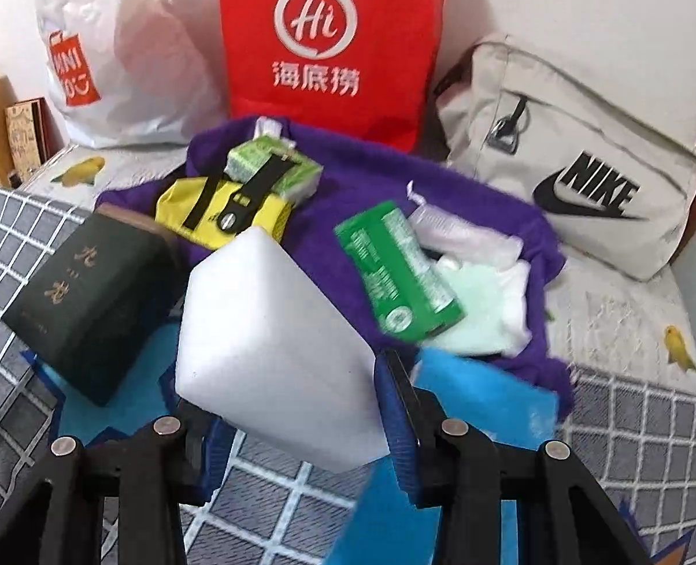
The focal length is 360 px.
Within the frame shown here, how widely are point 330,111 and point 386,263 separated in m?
0.192

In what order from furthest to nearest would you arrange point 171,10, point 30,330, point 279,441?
point 171,10 > point 30,330 > point 279,441

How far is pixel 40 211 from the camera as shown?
262mm

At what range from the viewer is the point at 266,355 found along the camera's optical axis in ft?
0.242

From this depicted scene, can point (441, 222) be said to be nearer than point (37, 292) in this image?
No

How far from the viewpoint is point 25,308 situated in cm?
15.3

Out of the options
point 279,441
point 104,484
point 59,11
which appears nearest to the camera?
point 104,484

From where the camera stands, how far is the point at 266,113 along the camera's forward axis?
37.2cm

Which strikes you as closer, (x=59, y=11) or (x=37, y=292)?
(x=37, y=292)

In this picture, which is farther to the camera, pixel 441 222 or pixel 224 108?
pixel 224 108

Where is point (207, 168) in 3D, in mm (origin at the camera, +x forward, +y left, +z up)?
(309, 132, 108)

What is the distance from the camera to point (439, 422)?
84 mm

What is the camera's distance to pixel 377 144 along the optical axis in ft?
1.134

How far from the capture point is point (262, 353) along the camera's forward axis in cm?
7.3

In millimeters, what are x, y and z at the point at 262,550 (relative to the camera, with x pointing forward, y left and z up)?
(150, 42, -147)

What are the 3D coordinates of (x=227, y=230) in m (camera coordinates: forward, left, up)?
(0.261, 0.092, 0.040)

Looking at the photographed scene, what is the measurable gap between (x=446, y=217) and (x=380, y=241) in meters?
0.075

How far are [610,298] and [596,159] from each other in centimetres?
13.9

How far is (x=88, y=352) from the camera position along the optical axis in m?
0.157

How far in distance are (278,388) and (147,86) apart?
0.382m

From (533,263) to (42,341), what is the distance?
0.348m

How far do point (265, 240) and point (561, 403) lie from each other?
0.228 meters

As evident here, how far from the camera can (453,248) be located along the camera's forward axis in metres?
0.258
